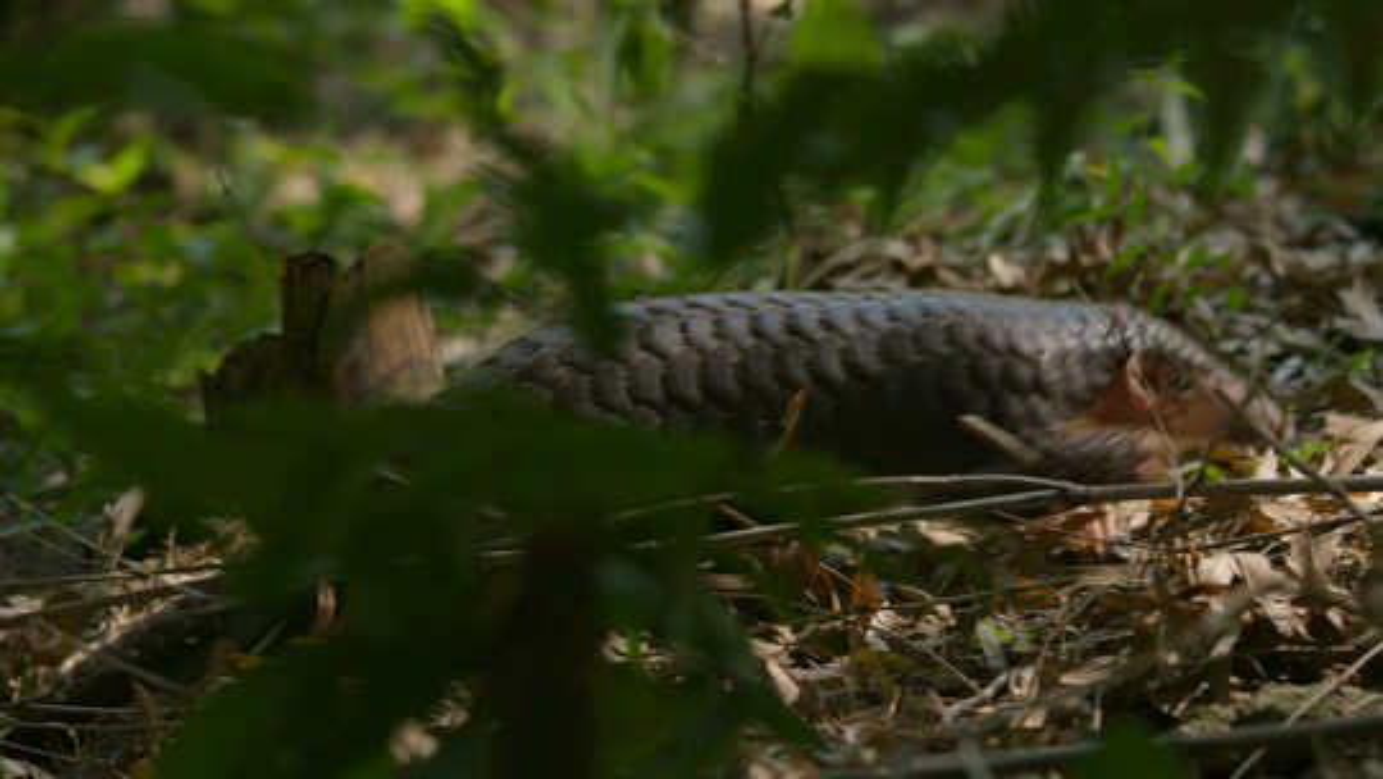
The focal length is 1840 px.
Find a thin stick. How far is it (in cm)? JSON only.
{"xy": [1297, 459], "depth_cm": 87.2}
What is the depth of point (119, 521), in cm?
121.0
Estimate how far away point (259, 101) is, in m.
0.702
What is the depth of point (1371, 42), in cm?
70.1
